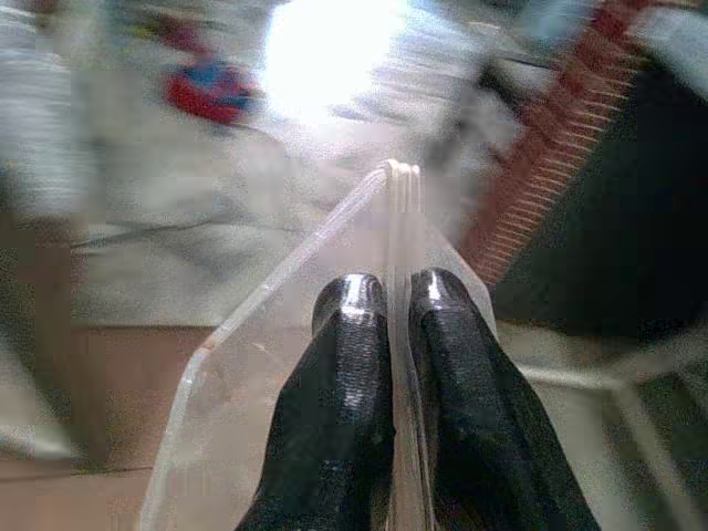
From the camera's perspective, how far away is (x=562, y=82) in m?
0.747

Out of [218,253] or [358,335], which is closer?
[358,335]

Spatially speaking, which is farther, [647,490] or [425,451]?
[647,490]

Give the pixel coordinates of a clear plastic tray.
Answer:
[238,430]

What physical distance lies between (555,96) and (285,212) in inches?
26.34

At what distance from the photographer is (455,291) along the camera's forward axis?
0.085 metres

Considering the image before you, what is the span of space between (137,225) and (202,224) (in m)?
0.139

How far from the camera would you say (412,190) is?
0.377ft

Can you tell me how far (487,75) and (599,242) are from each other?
1.822ft

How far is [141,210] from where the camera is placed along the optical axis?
103.7cm

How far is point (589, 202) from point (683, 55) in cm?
31.8

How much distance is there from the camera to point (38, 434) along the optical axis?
70.0cm

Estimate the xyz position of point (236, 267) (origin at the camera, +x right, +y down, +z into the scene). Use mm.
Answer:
(-262, 17, 993)

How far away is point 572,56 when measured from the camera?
2.386ft

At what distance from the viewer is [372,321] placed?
7.5 cm

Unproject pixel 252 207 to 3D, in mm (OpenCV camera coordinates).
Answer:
(-258, -131, 1137)

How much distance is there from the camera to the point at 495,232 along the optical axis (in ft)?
2.960

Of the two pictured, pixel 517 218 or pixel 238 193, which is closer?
pixel 517 218
